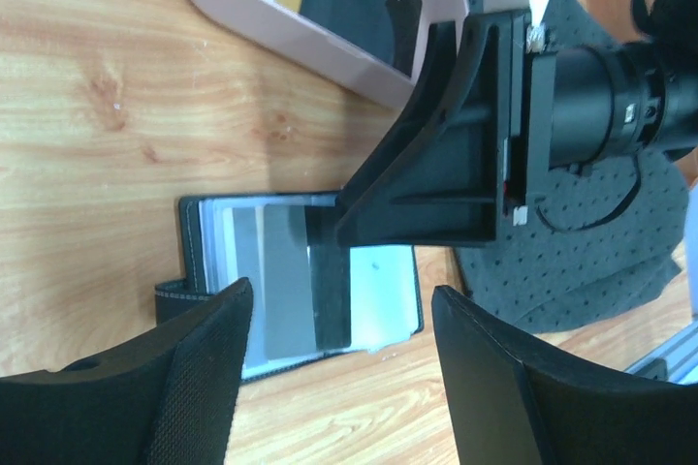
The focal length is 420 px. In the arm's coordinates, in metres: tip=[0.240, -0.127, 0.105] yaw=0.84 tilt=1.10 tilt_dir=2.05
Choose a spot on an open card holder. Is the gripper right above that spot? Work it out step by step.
Open card holder: pixel (220, 253)
Spot straight below the gripper: (242, 284)
Gap right in the picture ≈ -0.016 m
Gap up in the picture ≈ 0.016 m
Picture right, in the arm's axes = (cos(yaw), sin(yaw)) = (cos(0.84), sin(0.84)) = (0.667, 0.745)
Picture up, in the arm's axes = (-sin(yaw), cos(yaw)) = (-0.745, 0.667)
Move = gap right × picture right + gap up × picture up = -0.016 × (0.667, 0.745) + 0.016 × (-0.745, 0.667) = (-0.023, -0.001) m
Target = tip + move = (0.240, -0.127) + (-0.023, -0.001) = (0.217, -0.128) m
Distance to move = √((-0.023)² + (-0.001)²) = 0.023 m
Lined up (within 0.02 m)? 0.023 ≥ 0.02, so no
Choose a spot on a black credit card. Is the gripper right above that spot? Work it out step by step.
Black credit card: pixel (331, 300)
Spot straight below the gripper: (242, 284)
Gap right in the picture ≈ 0.051 m
Gap up in the picture ≈ -0.008 m
Picture right, in the arm's axes = (cos(yaw), sin(yaw)) = (cos(0.84), sin(0.84)) = (0.667, 0.745)
Picture up, in the arm's axes = (-sin(yaw), cos(yaw)) = (-0.745, 0.667)
Move = gap right × picture right + gap up × picture up = 0.051 × (0.667, 0.745) + (-0.008) × (-0.745, 0.667) = (0.040, 0.033) m
Target = tip + move = (0.240, -0.127) + (0.040, 0.033) = (0.280, -0.094) m
Distance to move = √(0.040² + 0.033²) = 0.052 m
Lined up (within 0.02 m)? 0.052 ≥ 0.02, so no
